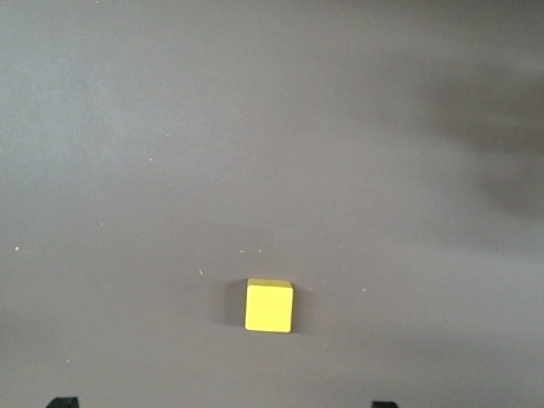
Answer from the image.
Q: depth of the spot at (176, 186)
A: Roughly 582 millimeters.
Q: how far away is the spot at (88, 47) from the camera in this shot
A: 580 millimeters, roughly.
Q: distance from camera to the spot at (305, 403)?
A: Its depth is about 585 millimeters.
